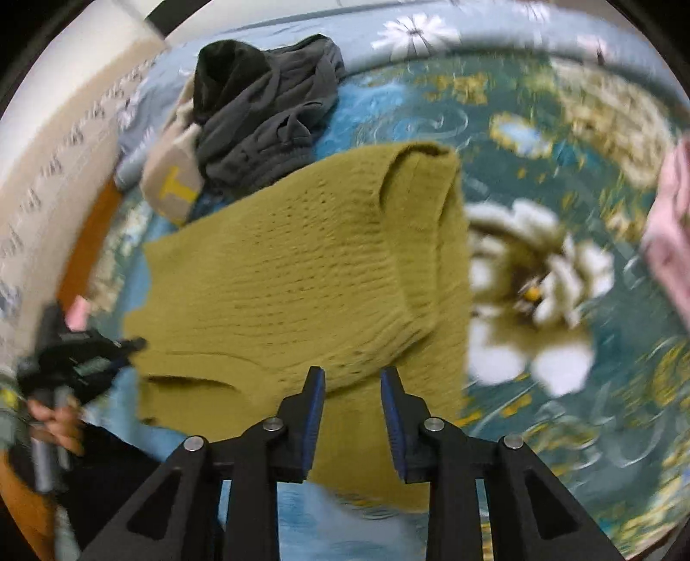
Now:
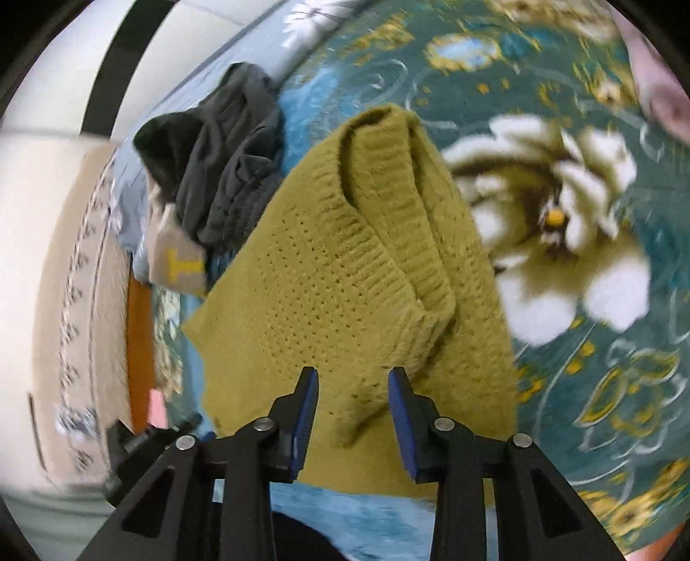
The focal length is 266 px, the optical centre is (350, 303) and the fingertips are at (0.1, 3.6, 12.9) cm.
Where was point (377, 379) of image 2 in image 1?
[344, 361]
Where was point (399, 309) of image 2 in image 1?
[388, 308]
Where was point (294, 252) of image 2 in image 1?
[303, 223]
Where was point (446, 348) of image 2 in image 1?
[411, 357]
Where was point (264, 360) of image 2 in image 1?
[224, 308]
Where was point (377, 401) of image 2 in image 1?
[337, 380]
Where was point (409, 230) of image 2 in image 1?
[417, 250]
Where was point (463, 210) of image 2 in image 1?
[465, 256]
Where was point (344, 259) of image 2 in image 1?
[349, 249]
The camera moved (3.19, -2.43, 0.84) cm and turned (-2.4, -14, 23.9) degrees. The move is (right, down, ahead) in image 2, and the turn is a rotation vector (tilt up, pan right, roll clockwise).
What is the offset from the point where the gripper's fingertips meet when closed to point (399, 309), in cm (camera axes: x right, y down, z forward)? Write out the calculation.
In image 1: (388, 308)
Lens distortion: small
With the camera's turn undone = (388, 308) rotated by (2.4, 14, -23.9) degrees = (453, 266)
Parallax in x = 453 - 399 = 54 px
Pixels from centre = 453 - 350 = 103 px
Depth = (focal length · move right - pixels from centre · move ahead) / parallax = (266 · 3.19 - 103 · 0.84) / 54 = (848.54 - 86.52) / 54 = 762.02 / 54 = 14.1 cm
Right of the camera = (x - centre x) · depth / focal length = (399 - 350) · 14.1 / 266 = 2.6 cm
Down from the camera = (y - centre y) · depth / focal length = (309 - 303) · 14.1 / 266 = 0.3 cm
From the fingertips = (right, down, depth) - fingertips = (2.6, 0.3, 14.1) - (0.1, 3.6, 12.9) = (2.5, -3.3, 1.2) cm
Would closing now pinch that exact spot? no
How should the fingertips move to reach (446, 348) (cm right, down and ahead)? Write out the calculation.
In image 1: (411, 357)
Lens distortion: small
With the camera's turn undone = (411, 357) rotated by (2.4, 14, -23.9) degrees = (499, 304)
Parallax in x = 499 - 446 = 53 px
Pixels from centre = 499 - 350 = 149 px
Depth = (focal length · move right - pixels from centre · move ahead) / parallax = (266 · 3.19 - 149 · 0.84) / 53 = (848.54 - 125.16) / 53 = 723.38 / 53 = 13.6 cm
Right of the camera ≈ 5.2 cm
Down from the camera ≈ 2.4 cm
From the fingertips = (right, down, depth) - fingertips = (5.2, 2.4, 13.6) - (0.1, 3.6, 12.9) = (5.1, -1.2, 0.7) cm
Would closing now pinch that exact spot? no
